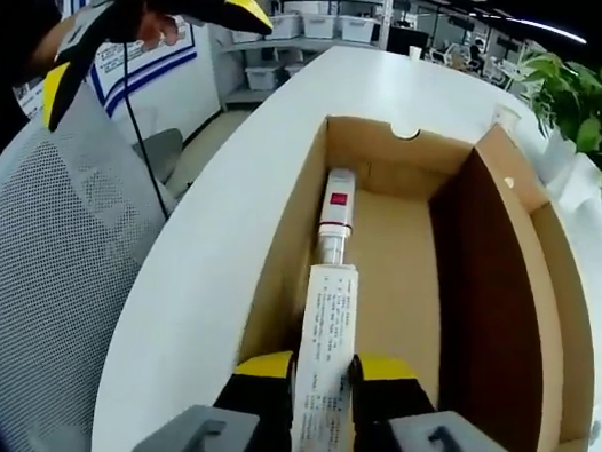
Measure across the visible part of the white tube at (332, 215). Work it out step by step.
Actual span ≈ 2.6 cm
Edges: (321, 215), (351, 217)
Span in the image = sqrt((351 - 321)^2 + (217 - 215)^2) = 30 px
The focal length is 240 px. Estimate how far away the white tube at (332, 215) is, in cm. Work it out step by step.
Distance = focal length * actual span / span in the image = 240 * 2.6 / 30 = 20.8 cm
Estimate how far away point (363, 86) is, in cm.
51.8
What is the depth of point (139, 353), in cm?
14.9
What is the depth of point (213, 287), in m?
0.19
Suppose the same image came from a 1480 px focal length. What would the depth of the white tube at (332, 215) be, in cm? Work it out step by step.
Distance = focal length * actual span / span in the image = 1480 * 2.6 / 30 = 128.3 cm
